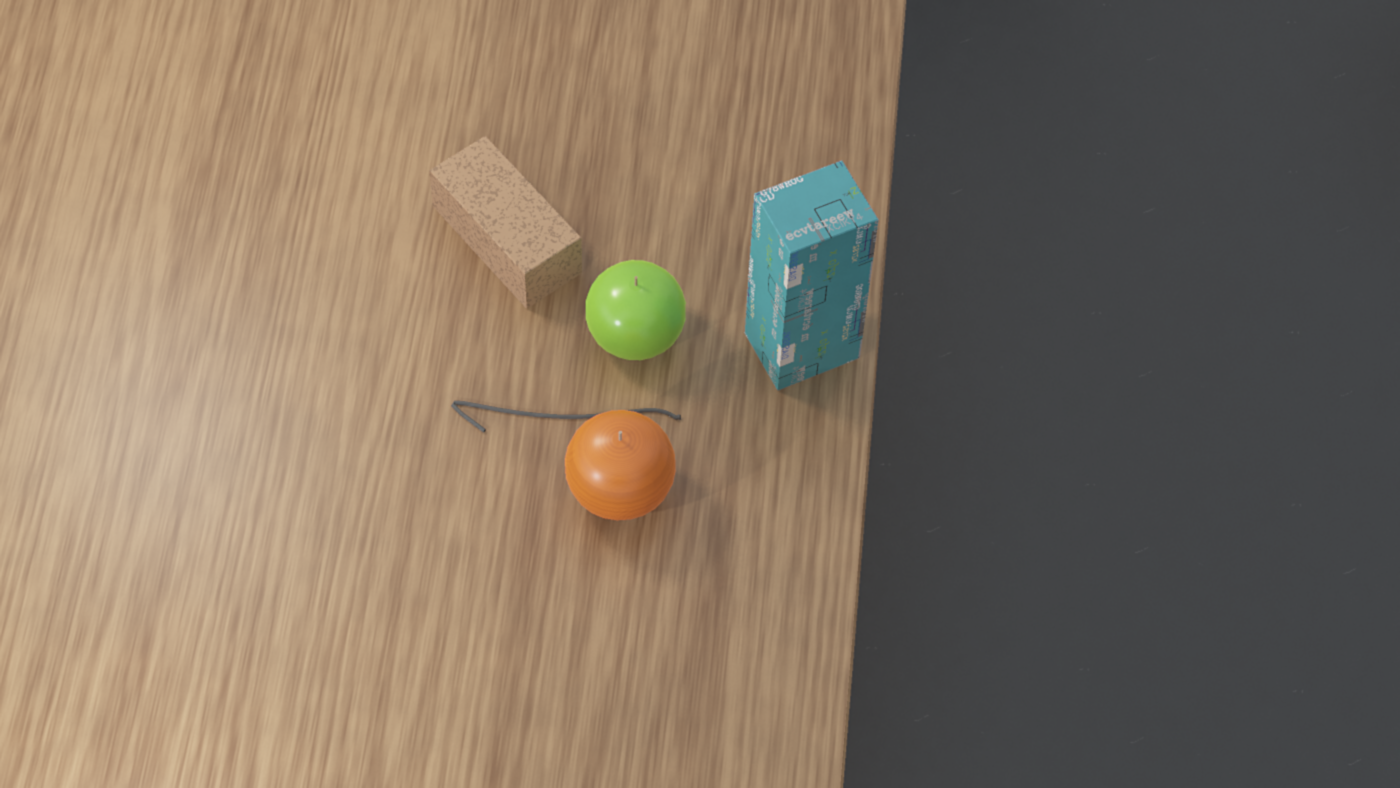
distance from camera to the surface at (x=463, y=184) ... 227 cm
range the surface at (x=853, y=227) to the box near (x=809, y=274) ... 5 cm
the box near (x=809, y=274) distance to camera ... 211 cm
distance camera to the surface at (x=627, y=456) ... 211 cm
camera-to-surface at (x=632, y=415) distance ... 214 cm
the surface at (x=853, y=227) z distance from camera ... 208 cm
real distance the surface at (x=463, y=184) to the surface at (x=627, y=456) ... 30 cm
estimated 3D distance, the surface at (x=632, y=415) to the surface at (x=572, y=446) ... 5 cm
